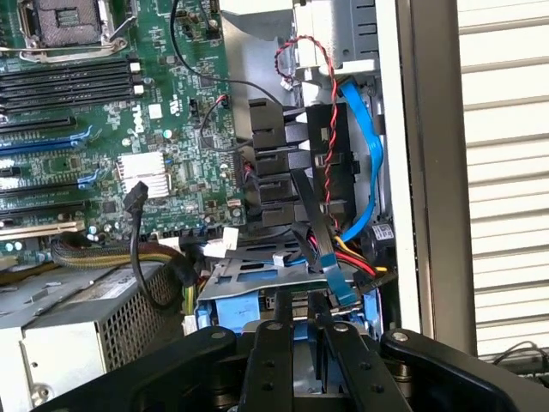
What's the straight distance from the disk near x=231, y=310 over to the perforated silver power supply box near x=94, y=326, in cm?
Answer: About 8.3 cm.
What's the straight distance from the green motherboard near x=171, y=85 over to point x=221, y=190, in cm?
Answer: About 11.4 cm.
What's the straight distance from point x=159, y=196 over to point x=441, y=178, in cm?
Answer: About 25.6 cm.
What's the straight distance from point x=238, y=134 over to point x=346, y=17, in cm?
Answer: About 14.8 cm.
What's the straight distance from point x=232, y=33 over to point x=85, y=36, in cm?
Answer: About 14.1 cm.
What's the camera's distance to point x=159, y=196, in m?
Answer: About 0.337 m.
